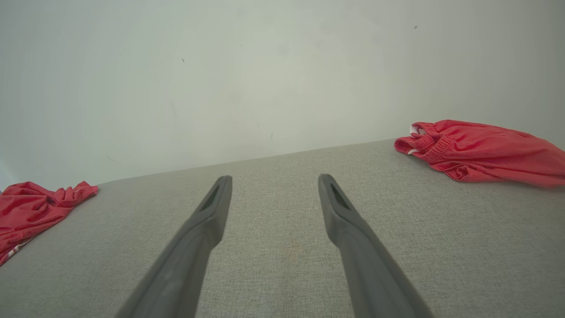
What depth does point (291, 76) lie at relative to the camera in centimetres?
55.6

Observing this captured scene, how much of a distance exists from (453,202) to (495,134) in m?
0.124

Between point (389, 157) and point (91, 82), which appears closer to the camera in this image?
point (389, 157)

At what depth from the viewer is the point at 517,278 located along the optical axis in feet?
0.550

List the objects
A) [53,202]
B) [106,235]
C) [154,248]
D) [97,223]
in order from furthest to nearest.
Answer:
[53,202] → [97,223] → [106,235] → [154,248]

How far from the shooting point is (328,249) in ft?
0.750

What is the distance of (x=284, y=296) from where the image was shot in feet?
0.643

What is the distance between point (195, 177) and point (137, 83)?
0.390 m

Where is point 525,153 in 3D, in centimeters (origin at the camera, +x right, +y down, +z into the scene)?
(28.7, -2.7, 24.2)

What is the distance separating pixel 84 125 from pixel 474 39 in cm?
112.9

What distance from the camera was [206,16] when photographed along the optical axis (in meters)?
0.513

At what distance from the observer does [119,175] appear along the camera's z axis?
2.498 ft

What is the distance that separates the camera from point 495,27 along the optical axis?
45.0cm

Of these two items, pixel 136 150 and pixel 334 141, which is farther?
pixel 136 150

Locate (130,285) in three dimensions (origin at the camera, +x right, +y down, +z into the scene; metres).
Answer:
(-0.176, 0.125, 0.239)

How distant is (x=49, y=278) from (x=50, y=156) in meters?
0.767

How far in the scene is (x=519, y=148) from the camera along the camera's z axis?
245 millimetres

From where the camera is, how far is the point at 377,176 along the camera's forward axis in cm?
32.3

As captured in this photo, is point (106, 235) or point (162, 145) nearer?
point (106, 235)

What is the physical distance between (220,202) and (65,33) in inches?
33.77

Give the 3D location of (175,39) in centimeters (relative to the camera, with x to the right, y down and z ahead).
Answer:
(-28.1, -35.4, 54.4)

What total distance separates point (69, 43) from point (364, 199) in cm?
87.7

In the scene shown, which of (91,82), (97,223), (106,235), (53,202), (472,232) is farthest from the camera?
(91,82)
